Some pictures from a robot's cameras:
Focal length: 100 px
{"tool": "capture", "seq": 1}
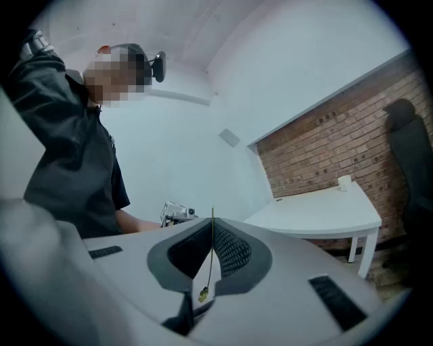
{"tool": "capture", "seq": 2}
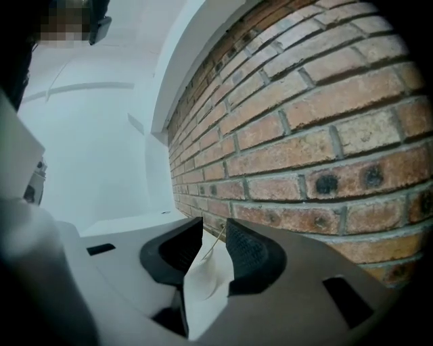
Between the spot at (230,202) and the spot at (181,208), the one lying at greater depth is the spot at (181,208).
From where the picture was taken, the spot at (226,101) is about 0.258 m away.
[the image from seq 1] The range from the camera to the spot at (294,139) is 0.590 m.
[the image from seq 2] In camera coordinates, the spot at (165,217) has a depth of 0.555 m.
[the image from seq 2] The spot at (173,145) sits 0.703 m from the camera.
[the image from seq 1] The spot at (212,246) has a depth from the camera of 0.098 m.
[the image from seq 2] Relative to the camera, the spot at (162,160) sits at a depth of 0.793 m.
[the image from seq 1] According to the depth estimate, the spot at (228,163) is 0.885 m from the camera.
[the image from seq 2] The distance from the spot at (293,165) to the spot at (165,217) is 0.673 m.
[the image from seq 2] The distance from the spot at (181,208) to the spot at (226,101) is 0.648 m.
